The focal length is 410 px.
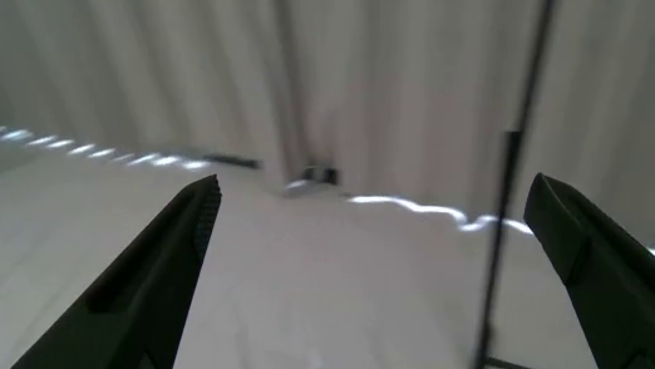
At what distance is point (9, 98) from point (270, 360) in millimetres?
2490

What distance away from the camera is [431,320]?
1.280 m

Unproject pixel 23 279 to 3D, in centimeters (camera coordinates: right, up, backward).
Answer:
(-117.9, -36.9, -159.6)

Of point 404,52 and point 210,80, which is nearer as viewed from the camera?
point 404,52

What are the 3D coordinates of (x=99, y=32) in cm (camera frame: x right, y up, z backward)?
(-108.9, 73.1, -200.5)

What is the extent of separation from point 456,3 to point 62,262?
1755mm

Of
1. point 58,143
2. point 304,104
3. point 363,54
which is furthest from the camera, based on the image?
point 58,143

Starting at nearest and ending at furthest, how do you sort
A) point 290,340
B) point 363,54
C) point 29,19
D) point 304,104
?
1. point 290,340
2. point 363,54
3. point 304,104
4. point 29,19

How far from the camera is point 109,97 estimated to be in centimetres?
223.6

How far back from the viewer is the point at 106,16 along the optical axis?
75.64 inches

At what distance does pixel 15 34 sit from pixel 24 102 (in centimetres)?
47.2

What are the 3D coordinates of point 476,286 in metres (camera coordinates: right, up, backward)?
(0.510, -0.350, -1.365)

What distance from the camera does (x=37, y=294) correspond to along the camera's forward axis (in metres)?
1.516

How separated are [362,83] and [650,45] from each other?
0.894 meters

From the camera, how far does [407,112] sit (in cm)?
157.6

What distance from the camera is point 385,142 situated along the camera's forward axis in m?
1.711

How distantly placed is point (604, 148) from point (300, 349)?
1178mm

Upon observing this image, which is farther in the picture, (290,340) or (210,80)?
(210,80)

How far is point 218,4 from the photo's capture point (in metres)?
1.592

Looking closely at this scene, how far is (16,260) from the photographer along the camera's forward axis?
1.693 meters

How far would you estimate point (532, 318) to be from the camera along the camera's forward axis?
1260mm

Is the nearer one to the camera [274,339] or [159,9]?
[274,339]

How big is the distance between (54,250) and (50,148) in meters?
1.072
